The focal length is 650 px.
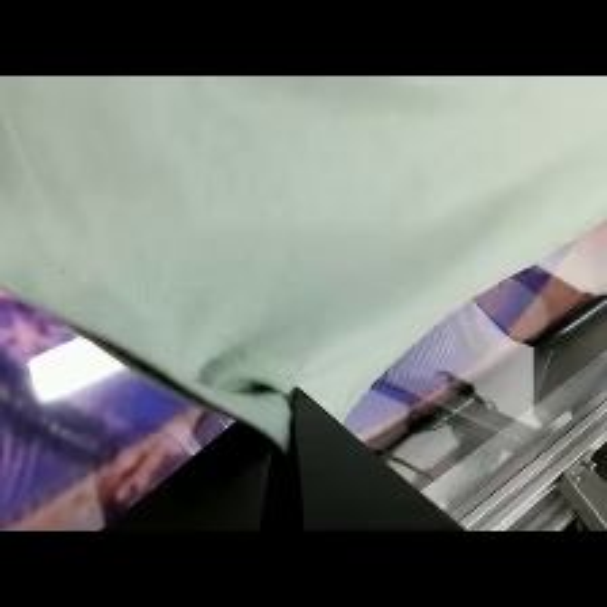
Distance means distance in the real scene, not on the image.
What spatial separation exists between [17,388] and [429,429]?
267 millimetres

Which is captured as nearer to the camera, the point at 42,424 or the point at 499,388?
the point at 42,424

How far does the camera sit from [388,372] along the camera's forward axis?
1.082ft

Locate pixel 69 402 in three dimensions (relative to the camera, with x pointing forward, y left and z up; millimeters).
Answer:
(212, 70, -29)

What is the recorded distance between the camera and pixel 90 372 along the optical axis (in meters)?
0.210

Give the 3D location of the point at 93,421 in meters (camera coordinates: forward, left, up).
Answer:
(0.223, 0.065, -0.037)

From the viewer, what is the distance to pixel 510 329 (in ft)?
1.295

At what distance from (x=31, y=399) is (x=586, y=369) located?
40.5 centimetres

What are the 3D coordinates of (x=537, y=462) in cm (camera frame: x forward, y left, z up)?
(50.3, -19.7, -11.4)

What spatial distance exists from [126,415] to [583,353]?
0.361 metres

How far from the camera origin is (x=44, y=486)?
225 mm

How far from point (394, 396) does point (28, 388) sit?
0.203 metres

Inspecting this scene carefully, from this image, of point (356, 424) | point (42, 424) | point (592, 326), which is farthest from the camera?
point (592, 326)

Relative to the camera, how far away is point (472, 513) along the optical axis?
18.55 inches

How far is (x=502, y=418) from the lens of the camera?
17.72 inches

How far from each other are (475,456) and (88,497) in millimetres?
282

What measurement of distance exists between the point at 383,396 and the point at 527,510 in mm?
228

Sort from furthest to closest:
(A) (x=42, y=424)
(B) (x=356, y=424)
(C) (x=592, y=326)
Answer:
(C) (x=592, y=326)
(B) (x=356, y=424)
(A) (x=42, y=424)

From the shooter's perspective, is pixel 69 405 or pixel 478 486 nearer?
pixel 69 405

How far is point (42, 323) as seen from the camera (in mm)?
189

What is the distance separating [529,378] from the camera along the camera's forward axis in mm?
450

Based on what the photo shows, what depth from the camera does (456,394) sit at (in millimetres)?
395

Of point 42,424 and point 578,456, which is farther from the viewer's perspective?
point 578,456
